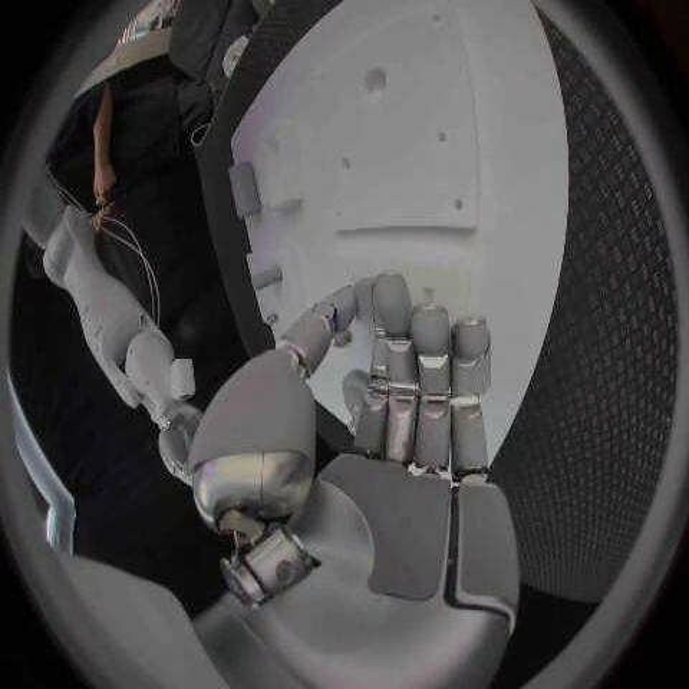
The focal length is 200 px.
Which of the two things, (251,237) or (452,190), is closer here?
(452,190)

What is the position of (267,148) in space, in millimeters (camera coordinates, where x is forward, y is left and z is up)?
(151, 82, 160)

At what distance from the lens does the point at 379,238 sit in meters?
0.136

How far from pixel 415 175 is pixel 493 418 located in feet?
0.483

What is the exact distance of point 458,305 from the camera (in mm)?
111

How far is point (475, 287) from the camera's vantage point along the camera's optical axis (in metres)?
0.103

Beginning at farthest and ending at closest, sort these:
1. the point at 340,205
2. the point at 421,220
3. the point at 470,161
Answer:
the point at 340,205
the point at 421,220
the point at 470,161

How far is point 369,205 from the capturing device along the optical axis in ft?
0.402

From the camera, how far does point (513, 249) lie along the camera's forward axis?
79 millimetres

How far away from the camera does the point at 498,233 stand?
0.082m

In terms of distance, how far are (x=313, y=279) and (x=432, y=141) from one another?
15.7cm

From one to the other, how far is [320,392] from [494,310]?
26.2 centimetres

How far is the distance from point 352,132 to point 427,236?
0.079 metres

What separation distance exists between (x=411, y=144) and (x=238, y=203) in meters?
0.220

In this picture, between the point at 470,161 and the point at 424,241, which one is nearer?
the point at 470,161

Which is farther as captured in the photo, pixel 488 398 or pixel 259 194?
pixel 259 194

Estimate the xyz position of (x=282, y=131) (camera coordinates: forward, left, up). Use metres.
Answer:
(0.133, 0.061, 0.157)

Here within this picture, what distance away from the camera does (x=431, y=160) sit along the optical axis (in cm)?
8.4

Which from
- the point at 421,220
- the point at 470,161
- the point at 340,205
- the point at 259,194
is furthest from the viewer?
the point at 259,194

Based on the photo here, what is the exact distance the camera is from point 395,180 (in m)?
0.103

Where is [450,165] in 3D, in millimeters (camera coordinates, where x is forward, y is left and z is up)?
(79, -54, 76)

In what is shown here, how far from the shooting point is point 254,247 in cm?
28.5

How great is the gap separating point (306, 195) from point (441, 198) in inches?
5.04
